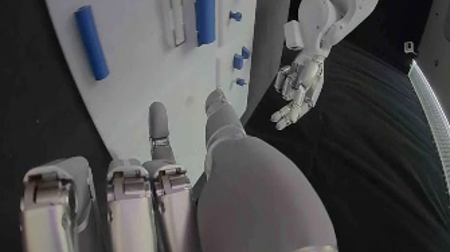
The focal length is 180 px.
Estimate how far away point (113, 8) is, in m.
0.13
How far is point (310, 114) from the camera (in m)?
1.10
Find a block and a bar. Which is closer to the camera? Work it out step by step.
Block: pixel (206, 12), depth ≈ 19.6 cm
Bar: pixel (92, 42), depth ≈ 11.6 cm
Depths: 11.6 < 19.6
Closer: bar
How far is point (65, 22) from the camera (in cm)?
10.2
